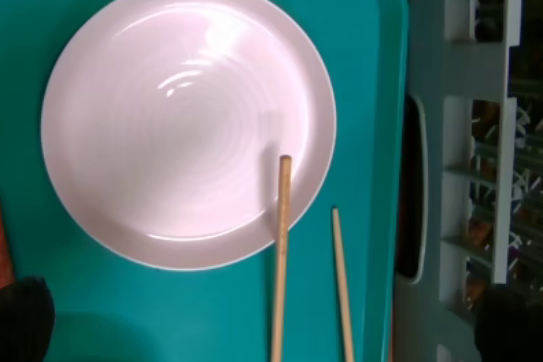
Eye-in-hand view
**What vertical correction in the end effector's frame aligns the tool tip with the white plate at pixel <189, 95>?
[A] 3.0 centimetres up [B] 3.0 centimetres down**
B

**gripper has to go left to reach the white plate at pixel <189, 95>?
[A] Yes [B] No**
A

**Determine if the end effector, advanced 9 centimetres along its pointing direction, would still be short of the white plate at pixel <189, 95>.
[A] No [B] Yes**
B

